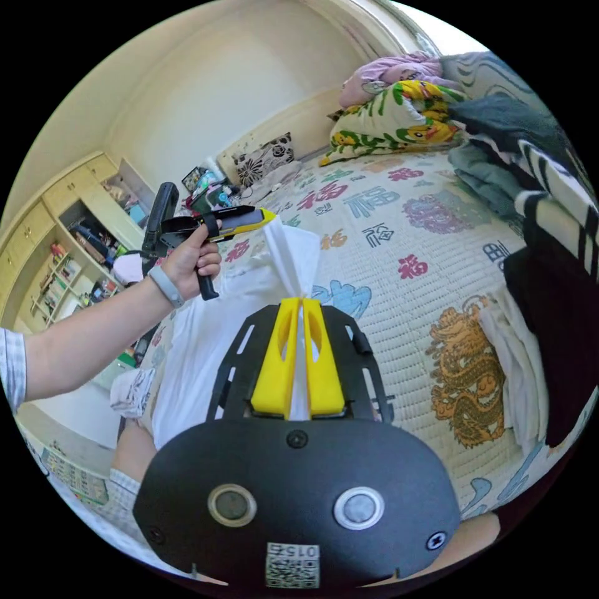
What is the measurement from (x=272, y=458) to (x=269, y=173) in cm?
148.7

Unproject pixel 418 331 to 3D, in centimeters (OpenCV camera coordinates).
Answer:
(12.2, 2.9, 15.7)

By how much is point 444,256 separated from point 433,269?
2.9 cm

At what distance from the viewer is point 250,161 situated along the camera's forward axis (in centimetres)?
112.6

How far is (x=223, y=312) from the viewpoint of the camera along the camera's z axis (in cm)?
37.4

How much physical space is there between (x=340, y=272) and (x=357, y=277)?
3.1 centimetres

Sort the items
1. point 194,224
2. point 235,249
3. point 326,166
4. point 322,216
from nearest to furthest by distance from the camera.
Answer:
1. point 194,224
2. point 322,216
3. point 235,249
4. point 326,166

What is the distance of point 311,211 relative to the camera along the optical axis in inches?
17.92

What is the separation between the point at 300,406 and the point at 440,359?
6.06 inches

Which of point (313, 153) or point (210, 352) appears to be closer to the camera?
point (210, 352)

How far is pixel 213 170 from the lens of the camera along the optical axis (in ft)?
4.311

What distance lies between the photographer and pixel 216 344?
0.317m

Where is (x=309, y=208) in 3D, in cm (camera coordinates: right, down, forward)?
(2.5, -28.4, 47.7)

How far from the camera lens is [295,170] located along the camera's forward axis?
100.5 cm

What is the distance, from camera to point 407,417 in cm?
11.8

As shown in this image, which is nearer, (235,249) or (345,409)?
(345,409)

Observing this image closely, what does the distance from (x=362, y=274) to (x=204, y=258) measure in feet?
0.734

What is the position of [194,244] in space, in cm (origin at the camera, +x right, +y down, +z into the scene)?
(-14.0, -7.8, 20.1)

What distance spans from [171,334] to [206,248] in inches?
17.50

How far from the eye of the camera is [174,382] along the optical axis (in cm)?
32.6

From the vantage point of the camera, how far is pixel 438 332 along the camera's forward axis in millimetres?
143

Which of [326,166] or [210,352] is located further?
[326,166]

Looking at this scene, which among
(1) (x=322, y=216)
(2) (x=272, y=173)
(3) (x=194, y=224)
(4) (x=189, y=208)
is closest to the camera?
(3) (x=194, y=224)
